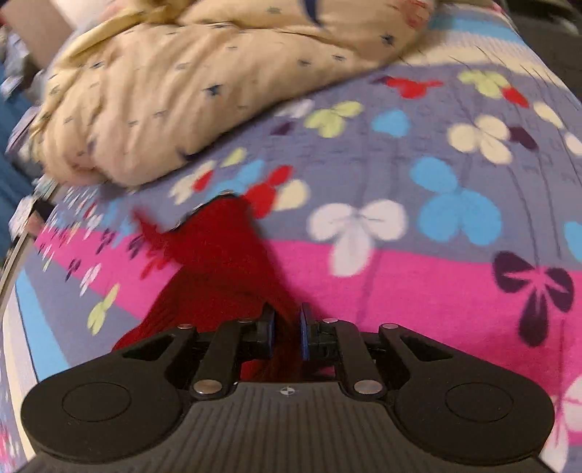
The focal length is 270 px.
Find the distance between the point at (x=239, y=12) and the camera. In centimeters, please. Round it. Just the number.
29

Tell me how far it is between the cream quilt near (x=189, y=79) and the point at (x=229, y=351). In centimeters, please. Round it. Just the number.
36

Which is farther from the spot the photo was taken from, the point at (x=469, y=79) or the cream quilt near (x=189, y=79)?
cream quilt near (x=189, y=79)

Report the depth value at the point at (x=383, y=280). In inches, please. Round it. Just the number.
6

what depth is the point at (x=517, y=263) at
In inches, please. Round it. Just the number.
5

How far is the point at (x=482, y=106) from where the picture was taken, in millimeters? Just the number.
199

